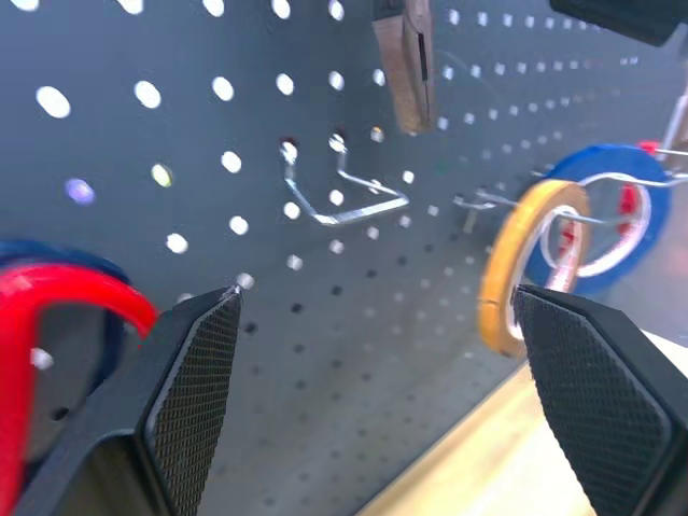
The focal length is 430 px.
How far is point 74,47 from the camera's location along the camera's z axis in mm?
102

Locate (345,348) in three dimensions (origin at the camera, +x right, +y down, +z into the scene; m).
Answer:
(0.001, 0.047, 0.222)

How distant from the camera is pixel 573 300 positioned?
0.09m

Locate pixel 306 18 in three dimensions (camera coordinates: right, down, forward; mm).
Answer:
(-13, -80, 141)

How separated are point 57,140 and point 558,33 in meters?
0.25

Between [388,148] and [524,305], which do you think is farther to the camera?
[388,148]

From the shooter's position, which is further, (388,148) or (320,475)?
(320,475)

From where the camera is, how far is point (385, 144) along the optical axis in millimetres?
184

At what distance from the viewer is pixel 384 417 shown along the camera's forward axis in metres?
0.29

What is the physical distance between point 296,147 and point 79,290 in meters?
0.09

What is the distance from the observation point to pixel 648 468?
0.06 m

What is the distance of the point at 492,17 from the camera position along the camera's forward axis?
199mm

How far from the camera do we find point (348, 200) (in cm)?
18.1

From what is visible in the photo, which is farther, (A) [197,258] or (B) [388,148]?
(B) [388,148]

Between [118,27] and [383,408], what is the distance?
0.25 meters

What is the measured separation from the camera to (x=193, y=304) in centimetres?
8.8

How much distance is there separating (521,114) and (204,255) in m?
0.20
